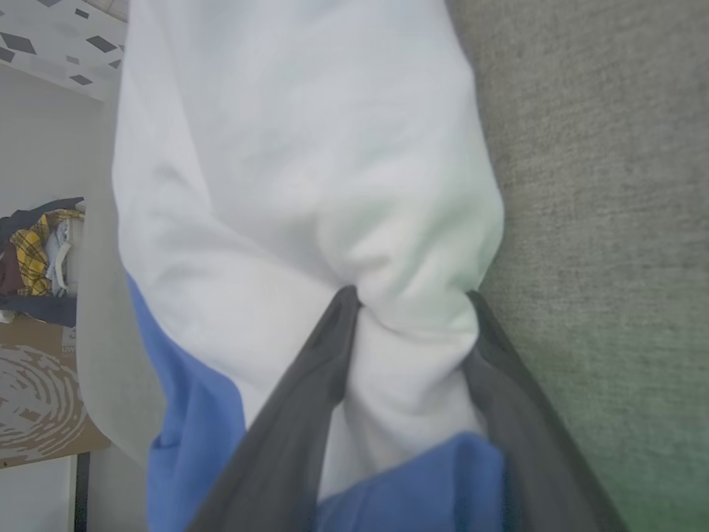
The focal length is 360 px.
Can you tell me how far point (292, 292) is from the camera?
0.12 m

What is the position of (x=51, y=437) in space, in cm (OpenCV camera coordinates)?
(-104.4, 59.0, 132.9)

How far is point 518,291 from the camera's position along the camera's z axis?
0.293 feet

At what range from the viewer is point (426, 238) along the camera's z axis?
8.6 centimetres

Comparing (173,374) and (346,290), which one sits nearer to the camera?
(346,290)

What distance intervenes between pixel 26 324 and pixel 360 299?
182.7 cm

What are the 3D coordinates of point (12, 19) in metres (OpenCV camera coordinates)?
(-0.976, -0.703, 1.073)

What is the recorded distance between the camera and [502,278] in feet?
0.30

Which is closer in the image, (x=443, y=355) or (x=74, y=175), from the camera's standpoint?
(x=443, y=355)

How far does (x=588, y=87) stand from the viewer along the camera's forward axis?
79mm

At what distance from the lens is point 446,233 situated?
8.8 centimetres

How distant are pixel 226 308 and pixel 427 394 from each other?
7.4 cm

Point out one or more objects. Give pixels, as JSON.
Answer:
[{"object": "T-shirt", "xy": [278, 169]}]

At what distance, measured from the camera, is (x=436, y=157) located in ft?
0.29

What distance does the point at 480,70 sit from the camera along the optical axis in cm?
9.9

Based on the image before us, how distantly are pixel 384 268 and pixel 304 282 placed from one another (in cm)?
3.5

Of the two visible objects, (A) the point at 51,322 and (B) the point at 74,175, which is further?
(B) the point at 74,175
